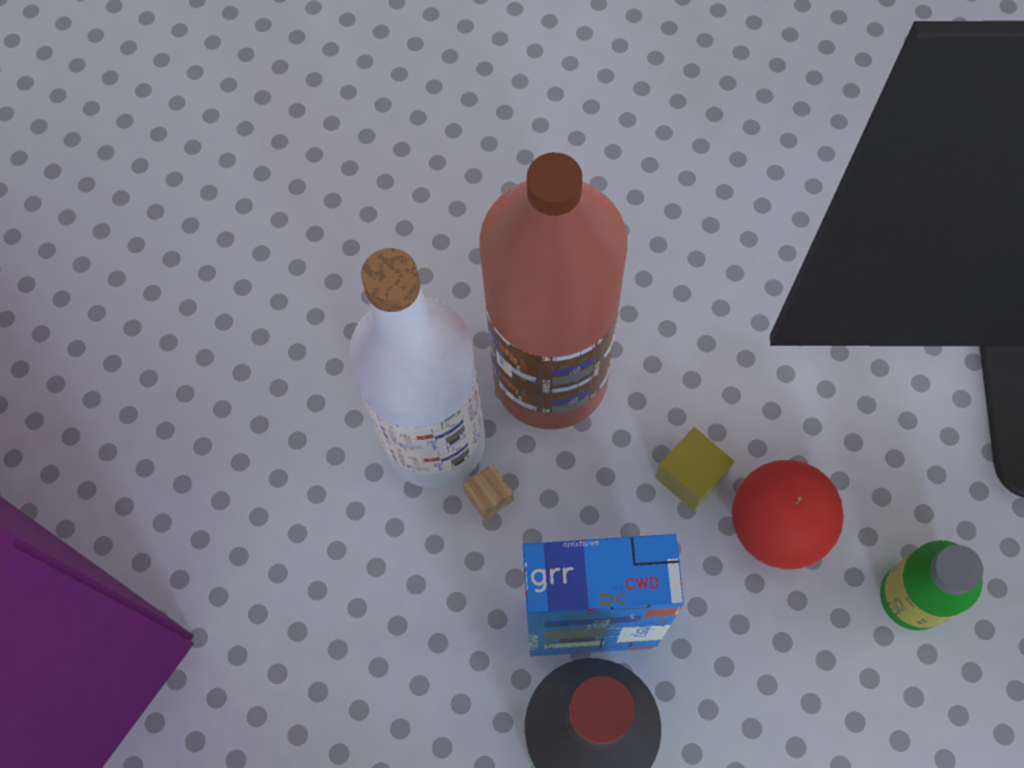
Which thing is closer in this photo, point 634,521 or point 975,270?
point 975,270

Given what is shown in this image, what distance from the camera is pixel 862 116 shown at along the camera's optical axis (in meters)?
1.033

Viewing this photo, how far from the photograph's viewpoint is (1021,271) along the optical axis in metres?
0.741

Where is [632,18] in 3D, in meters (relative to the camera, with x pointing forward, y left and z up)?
(1.070, -0.103, 0.311)

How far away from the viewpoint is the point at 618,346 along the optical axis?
0.971m

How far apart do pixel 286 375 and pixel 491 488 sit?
0.189m

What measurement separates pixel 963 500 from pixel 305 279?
52.8 centimetres

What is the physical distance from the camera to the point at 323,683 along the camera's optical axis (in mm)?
891

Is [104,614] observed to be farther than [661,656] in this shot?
No

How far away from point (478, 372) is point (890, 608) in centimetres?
34.6

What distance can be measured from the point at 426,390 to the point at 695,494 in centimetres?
24.1

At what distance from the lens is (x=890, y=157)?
617 millimetres

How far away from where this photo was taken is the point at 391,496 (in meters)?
0.935

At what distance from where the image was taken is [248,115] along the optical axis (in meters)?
1.047

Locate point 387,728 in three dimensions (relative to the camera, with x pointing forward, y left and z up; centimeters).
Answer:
(88.0, 8.7, -24.1)

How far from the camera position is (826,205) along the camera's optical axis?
1007mm

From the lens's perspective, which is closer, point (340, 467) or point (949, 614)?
point (949, 614)
